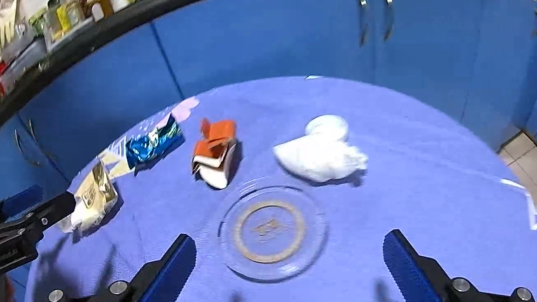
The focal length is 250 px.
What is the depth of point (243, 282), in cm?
16.5
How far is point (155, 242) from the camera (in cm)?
19.6
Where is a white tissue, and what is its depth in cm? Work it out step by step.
Location: (318, 158)
Endpoints: (312, 180), (325, 137)
Size in the image = sqrt((325 - 312)^2 + (180 - 137)^2) = 45 px
Real size: about 3.8 cm
Distance from the camera = focal length * real size / size in the image = 250 * 3.8 / 45 = 21.1 cm
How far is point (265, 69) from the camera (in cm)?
41.3
